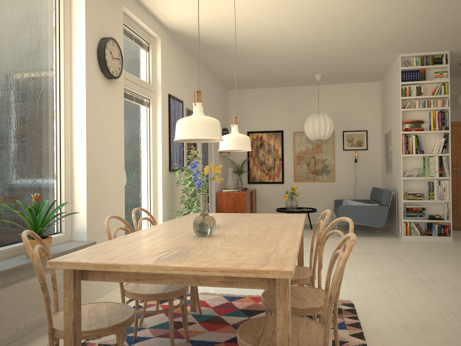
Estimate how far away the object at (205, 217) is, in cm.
201.9
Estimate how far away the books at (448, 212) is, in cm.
619.4
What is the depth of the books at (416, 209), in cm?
628.6
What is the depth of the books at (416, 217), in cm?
629.7
